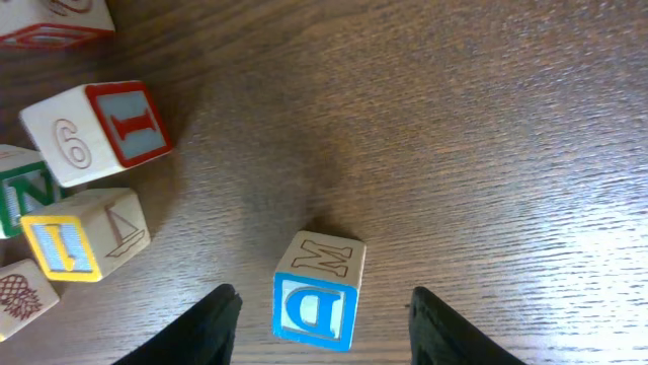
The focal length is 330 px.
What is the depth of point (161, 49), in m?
0.13
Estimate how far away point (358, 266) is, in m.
0.12
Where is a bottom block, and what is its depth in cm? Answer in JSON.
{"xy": [27, 294], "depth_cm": 17.5}
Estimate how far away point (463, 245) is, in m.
0.13
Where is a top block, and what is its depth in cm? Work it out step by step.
Position in the image: (95, 128)
Endpoints: (78, 86), (113, 172)
Size in pixels = √((113 - 78)² + (172 - 86)²) = 93 px
True size ≈ 2.9 cm
Depth = focal length × true size / size in pixels = 330 × 2.9 / 93 = 10.3 cm
